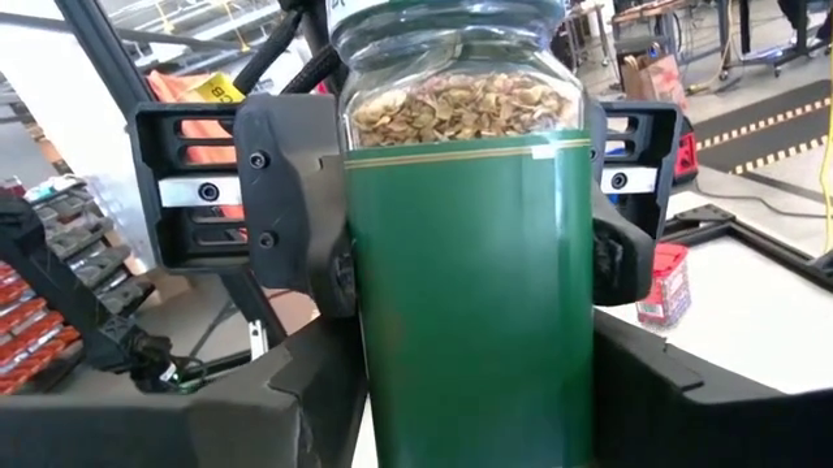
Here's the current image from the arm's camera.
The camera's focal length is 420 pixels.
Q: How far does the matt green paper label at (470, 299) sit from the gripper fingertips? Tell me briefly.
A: I estimate 1.5 in.
